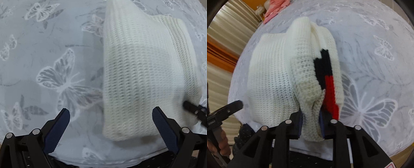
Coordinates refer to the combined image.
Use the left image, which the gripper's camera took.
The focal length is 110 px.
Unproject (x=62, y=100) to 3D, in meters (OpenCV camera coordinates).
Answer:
(-0.073, 0.029, 0.183)

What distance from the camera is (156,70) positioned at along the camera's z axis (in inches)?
5.50

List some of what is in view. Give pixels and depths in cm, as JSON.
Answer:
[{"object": "cream knit sweater", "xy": [146, 67], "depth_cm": 13.6}, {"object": "butterfly-print bed cover", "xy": [39, 41], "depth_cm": 20.3}]

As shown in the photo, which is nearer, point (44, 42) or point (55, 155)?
point (55, 155)

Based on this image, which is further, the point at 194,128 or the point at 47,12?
the point at 47,12

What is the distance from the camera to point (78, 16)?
23.7cm

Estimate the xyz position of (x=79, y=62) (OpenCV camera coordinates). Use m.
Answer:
(-0.046, -0.041, 0.206)

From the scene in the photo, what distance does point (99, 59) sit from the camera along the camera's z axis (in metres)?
0.212

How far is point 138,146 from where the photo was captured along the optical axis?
0.577ft

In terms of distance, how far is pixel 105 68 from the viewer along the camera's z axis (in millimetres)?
147

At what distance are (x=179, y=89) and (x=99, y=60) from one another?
16.0 centimetres

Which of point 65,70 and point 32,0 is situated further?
point 32,0

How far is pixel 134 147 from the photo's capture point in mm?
175

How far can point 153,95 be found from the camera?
0.136m

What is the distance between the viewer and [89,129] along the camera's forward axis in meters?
0.177

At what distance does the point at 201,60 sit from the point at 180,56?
0.189 metres

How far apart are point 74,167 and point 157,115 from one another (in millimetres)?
177

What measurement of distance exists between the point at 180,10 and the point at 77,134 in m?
0.590
